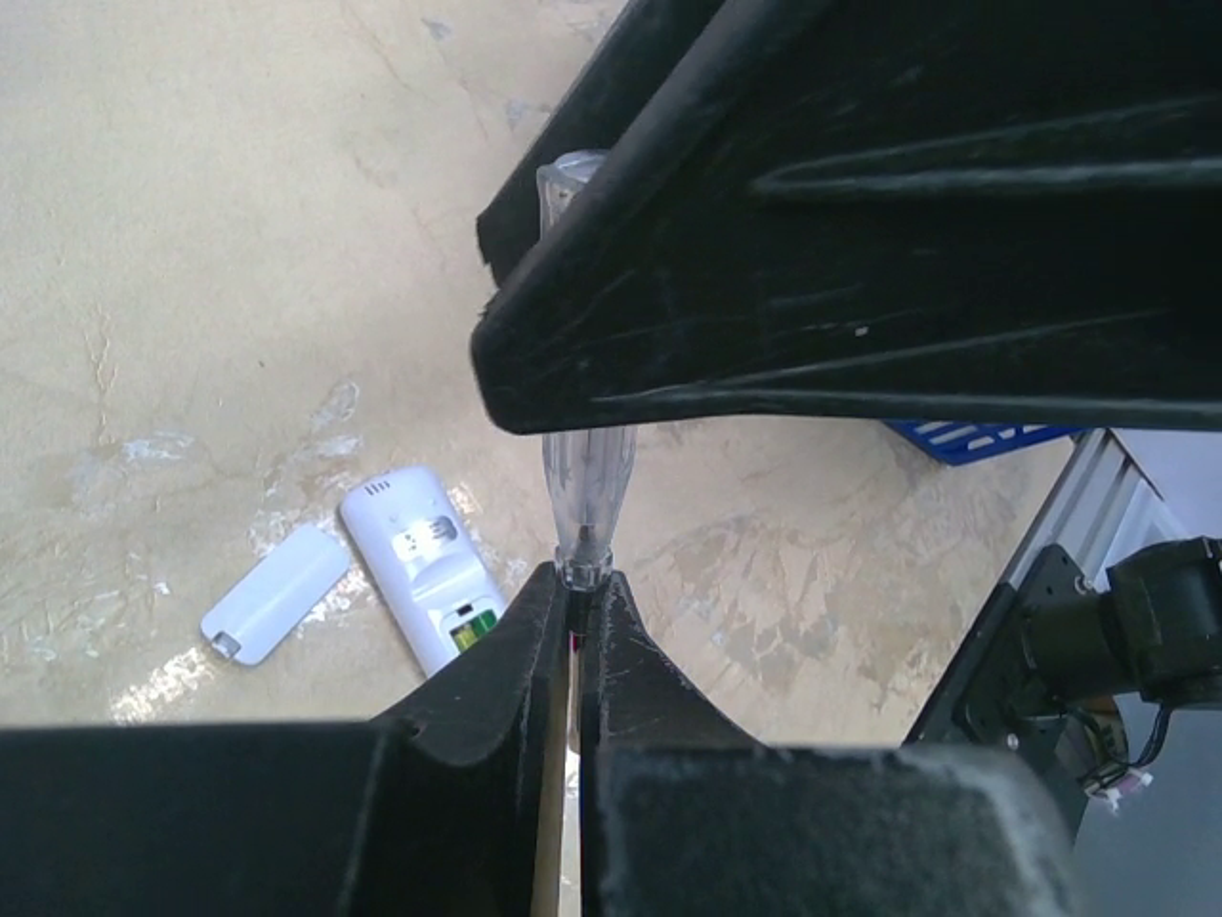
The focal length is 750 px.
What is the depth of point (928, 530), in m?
0.52
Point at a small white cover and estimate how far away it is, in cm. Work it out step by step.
Pixel: (273, 595)
Endpoints: (220, 651), (333, 538)
Size in the image = √((333 - 220)² + (651 - 538)²) = 160 px
Actual size ≈ 6.1 cm
Depth = focal length · actual size / size in the image = 750 · 6.1 / 160 = 28.6 cm
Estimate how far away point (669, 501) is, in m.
0.42
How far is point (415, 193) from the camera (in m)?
0.41
